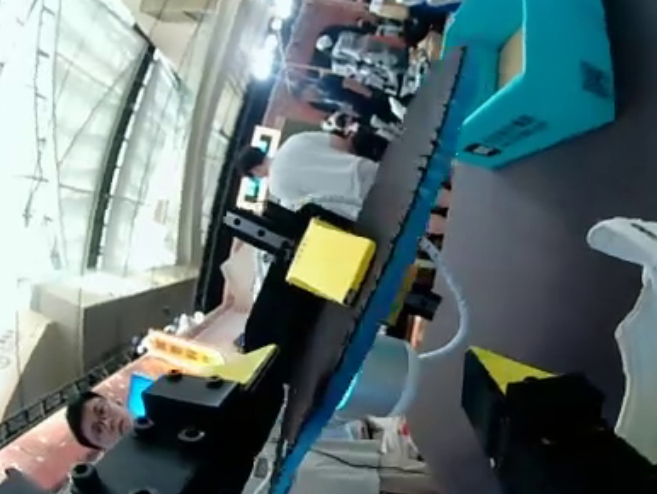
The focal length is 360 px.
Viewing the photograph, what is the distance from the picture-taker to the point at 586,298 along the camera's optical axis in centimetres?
33.4

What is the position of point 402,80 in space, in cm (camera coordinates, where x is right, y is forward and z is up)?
(91.7, 418.7, 213.3)

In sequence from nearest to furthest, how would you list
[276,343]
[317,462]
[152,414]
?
[152,414]
[276,343]
[317,462]

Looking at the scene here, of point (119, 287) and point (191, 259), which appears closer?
point (119, 287)

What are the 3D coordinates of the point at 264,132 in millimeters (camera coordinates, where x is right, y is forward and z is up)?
(-1216, 6327, 2094)

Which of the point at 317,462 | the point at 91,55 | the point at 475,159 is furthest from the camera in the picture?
the point at 91,55

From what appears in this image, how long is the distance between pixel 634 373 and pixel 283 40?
6.920 metres

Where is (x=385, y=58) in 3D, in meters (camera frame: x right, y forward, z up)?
(0.686, 4.116, 2.415)

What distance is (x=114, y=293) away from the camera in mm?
5308

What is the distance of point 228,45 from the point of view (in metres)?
5.504

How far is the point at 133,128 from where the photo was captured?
5.693 meters

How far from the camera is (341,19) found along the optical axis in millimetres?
5473

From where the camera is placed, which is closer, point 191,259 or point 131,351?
point 131,351

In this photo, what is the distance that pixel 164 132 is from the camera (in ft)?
19.372

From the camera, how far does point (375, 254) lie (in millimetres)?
103

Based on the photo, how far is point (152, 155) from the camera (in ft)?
19.467

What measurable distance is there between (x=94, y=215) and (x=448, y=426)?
21.029 feet

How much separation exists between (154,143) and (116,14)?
2550 mm

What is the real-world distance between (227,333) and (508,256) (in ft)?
20.151

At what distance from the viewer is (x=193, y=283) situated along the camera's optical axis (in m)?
6.983

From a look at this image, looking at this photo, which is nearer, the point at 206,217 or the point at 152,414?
the point at 152,414

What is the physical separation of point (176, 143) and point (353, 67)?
11.951ft

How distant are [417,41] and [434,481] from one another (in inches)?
195.28
